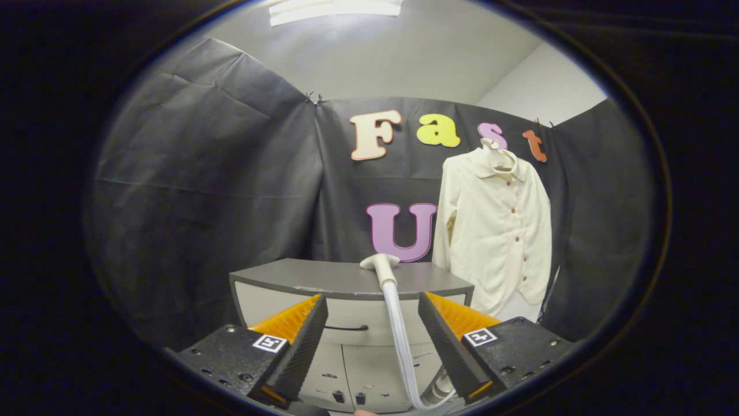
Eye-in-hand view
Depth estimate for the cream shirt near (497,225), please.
Roughly 45.8 centimeters
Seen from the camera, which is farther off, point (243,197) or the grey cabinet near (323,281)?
Point (243,197)
